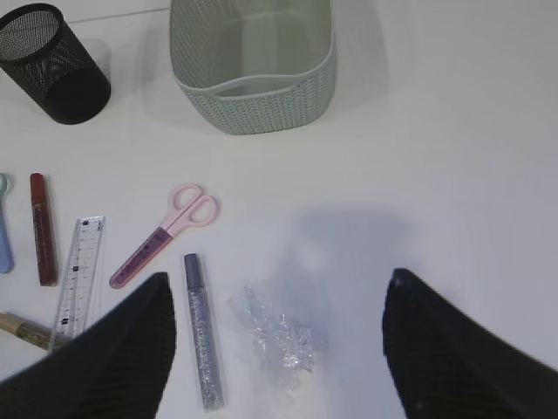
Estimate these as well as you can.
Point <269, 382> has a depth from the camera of 34.3 cm.
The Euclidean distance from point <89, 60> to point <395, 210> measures 36.0 cm.
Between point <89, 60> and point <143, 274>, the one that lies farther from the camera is point <89, 60>.
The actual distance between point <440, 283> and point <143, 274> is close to 26.5 cm.
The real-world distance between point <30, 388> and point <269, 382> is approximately 30.3 cm.
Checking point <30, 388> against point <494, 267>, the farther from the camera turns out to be point <494, 267>.
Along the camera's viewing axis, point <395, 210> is 39.2 cm out.
